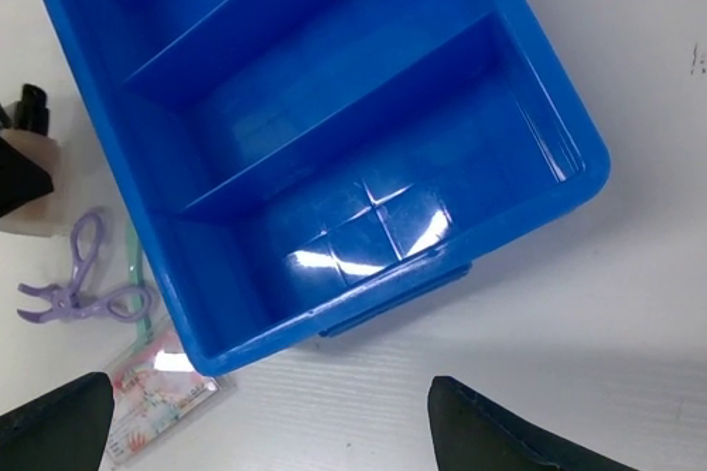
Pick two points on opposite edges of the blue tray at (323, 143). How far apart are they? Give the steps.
True size ≈ 20.0 cm
Edge pixels: (118, 184), (533, 18)
Apparent size = sqrt((533 - 118)^2 + (184 - 18)^2) = 447 px
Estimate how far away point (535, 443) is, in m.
0.095
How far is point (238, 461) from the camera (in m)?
0.363
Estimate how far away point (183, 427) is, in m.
0.379
